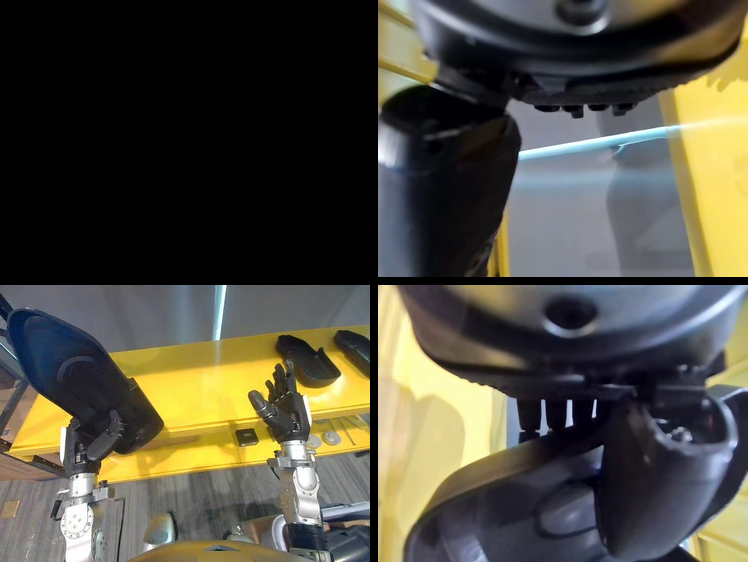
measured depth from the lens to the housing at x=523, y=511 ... 3.8 inches
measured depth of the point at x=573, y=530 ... 4.3 inches
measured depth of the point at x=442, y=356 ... 2.0 inches
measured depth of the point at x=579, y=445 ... 3.6 inches
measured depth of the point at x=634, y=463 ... 2.3 inches
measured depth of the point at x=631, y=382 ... 2.2 inches
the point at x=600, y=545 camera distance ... 4.6 inches
